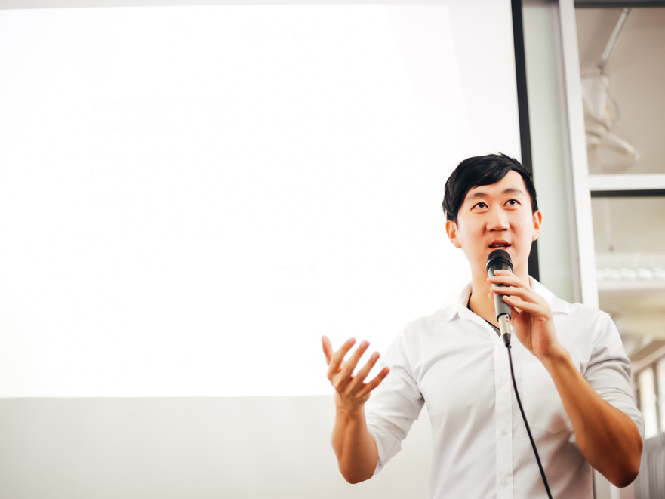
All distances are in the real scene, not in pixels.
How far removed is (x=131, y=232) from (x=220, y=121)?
1.85 ft

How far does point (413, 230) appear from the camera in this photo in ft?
6.71

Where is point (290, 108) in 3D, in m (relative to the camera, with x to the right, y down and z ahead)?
(-0.17, -0.57, 2.14)

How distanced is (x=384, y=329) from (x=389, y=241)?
1.11ft

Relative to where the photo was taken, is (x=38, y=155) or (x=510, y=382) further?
(x=38, y=155)

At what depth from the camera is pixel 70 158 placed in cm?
208

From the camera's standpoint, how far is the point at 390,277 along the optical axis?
201 centimetres

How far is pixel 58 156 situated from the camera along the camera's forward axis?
2085mm

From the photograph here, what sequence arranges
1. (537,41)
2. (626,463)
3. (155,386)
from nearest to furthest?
(626,463) → (155,386) → (537,41)

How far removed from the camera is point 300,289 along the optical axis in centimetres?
200

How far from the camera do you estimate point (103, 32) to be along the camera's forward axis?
218cm

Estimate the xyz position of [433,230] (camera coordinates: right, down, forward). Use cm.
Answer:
(39, -7, 204)

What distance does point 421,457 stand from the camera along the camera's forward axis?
192 centimetres

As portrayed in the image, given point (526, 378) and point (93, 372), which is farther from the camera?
point (93, 372)

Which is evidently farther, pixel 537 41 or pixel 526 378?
pixel 537 41

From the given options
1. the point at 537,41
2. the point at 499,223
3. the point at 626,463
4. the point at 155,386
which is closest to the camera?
the point at 626,463

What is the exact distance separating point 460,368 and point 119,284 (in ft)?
4.39

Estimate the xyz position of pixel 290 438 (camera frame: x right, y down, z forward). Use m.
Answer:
(-0.15, 0.70, 1.95)

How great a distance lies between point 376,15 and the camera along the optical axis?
7.23ft

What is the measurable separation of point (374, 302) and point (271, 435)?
2.04 ft

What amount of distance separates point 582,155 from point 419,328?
48.4 inches

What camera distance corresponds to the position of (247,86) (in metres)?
2.15

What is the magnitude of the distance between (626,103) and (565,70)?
0.35 metres
